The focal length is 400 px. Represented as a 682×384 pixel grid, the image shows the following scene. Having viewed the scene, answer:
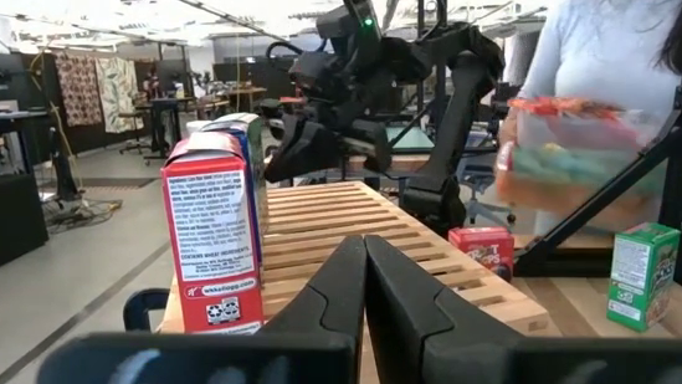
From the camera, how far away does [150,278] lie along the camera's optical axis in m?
2.546

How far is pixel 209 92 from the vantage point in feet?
17.029

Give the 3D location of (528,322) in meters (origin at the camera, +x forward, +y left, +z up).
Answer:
(0.268, -0.124, -0.086)

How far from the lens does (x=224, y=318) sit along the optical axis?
21.2 cm

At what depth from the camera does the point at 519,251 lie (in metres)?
0.668

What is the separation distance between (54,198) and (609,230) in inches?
174.45

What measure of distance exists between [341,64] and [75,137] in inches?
232.74

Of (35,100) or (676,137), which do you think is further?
(35,100)

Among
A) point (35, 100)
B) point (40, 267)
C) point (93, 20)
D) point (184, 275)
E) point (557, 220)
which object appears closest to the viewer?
point (184, 275)

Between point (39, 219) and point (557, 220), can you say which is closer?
point (557, 220)

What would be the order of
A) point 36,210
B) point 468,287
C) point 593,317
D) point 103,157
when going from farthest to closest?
point 103,157
point 36,210
point 593,317
point 468,287

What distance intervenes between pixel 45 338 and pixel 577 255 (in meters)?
2.357

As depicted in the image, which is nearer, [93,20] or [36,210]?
[36,210]

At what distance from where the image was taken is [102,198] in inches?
167.08

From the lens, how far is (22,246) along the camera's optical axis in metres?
2.933

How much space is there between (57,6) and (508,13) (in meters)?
5.361

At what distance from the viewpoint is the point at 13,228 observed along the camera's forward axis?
2.850 metres

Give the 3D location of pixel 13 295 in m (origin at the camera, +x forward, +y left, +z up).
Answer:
(2.393, 2.002, -0.630)

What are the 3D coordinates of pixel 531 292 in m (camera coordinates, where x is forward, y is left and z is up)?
(0.610, -0.285, -0.151)

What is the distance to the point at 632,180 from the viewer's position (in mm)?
604

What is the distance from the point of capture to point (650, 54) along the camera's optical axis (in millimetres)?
624

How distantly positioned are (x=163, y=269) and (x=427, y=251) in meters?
2.677

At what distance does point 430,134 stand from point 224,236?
1.858m
